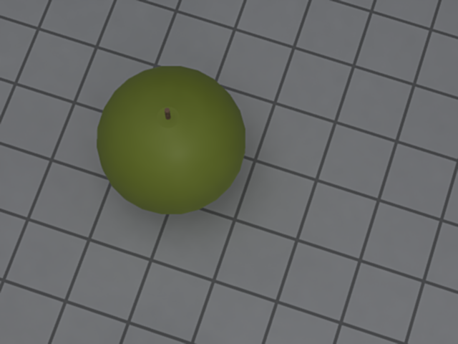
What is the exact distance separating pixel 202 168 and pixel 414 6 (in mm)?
175

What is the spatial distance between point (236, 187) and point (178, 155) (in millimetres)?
73

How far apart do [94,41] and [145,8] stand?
35 millimetres

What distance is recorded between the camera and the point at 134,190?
21.96 inches

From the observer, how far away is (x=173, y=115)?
54.7 cm

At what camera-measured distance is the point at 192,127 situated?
0.55 metres

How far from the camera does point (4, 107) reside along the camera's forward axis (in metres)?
0.62

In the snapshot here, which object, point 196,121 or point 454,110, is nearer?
point 196,121

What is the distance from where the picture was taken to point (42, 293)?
1.945 ft

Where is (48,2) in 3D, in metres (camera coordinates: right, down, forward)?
(-0.103, -0.096, 0.642)

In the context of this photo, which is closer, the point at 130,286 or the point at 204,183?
the point at 204,183

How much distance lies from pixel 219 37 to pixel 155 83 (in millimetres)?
90

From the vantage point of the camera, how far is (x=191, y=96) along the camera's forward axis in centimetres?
55.2

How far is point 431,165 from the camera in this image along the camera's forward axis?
614mm

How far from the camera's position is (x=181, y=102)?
1.805 ft

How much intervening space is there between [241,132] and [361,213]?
86 mm

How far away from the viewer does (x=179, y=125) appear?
1.791 feet

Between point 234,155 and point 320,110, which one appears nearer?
point 234,155

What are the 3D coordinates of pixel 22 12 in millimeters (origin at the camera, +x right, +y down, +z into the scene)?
(-117, -90, 640)

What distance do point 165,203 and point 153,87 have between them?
0.189 feet

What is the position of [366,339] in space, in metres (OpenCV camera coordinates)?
(0.071, 0.087, 0.586)
